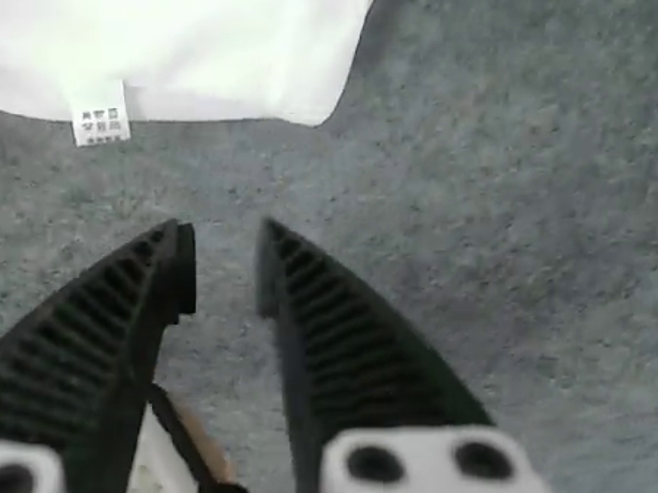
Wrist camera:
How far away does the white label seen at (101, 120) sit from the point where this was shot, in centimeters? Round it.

Its depth is about 20 centimeters.

